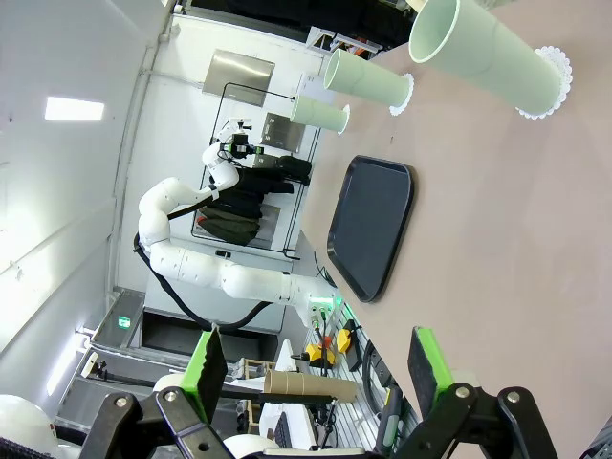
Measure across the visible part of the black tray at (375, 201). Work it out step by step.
Actual size: about 26.6 cm
Edge pixels: (350, 286), (387, 160)
Apparent size = sqrt((387 - 350)^2 + (286 - 160)^2) = 131 px
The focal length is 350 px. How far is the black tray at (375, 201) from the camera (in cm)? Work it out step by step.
Depth = focal length * actual size / apparent size = 350 * 26.6 / 131 = 71.1 cm
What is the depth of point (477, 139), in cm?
41.9
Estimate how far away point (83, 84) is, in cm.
245.7
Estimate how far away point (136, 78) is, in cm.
355.2
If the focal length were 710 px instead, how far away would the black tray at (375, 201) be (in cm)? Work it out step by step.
Depth = focal length * actual size / apparent size = 710 * 26.6 / 131 = 144.2 cm
